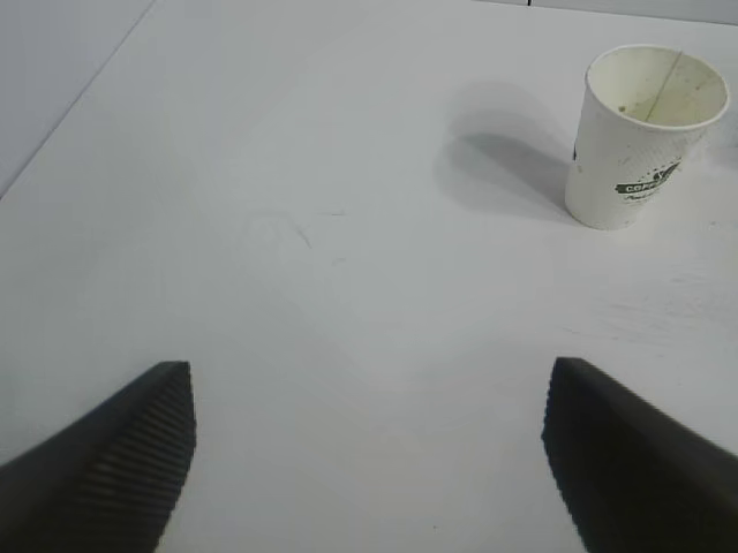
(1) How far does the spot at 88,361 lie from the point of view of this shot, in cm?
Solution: 40.5
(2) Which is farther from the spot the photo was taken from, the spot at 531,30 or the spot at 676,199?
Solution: spot at 531,30
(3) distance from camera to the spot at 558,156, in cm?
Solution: 52.5
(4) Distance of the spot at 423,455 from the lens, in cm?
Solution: 36.7
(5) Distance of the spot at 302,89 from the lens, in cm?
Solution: 58.4
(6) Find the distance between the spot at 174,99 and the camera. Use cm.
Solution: 57.4
